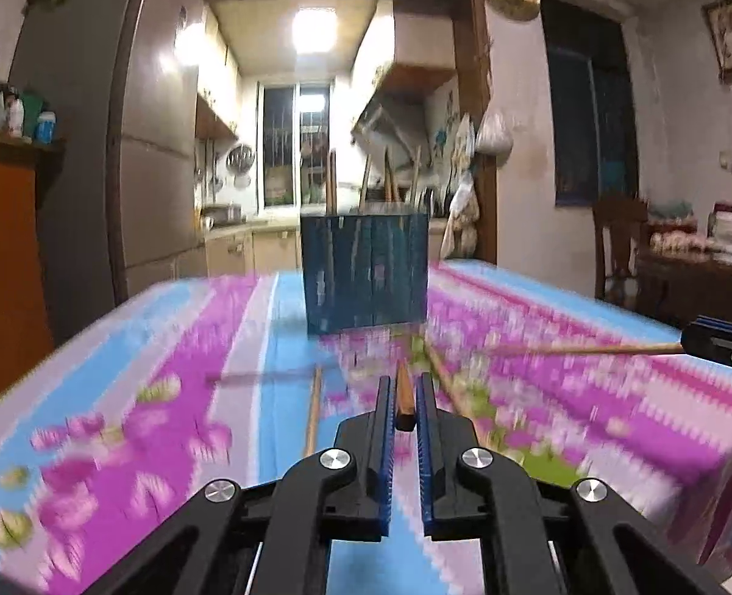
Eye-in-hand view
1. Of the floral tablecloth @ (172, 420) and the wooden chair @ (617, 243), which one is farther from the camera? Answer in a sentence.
Of the wooden chair @ (617, 243) and the floral tablecloth @ (172, 420), the one farther from the camera is the wooden chair.
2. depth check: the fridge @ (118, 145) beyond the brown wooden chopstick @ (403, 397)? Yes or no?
Yes.
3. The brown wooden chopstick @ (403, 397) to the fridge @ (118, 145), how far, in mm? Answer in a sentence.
The estimated distance from the fridge @ (118, 145) to the brown wooden chopstick @ (403, 397) is 1008 mm.
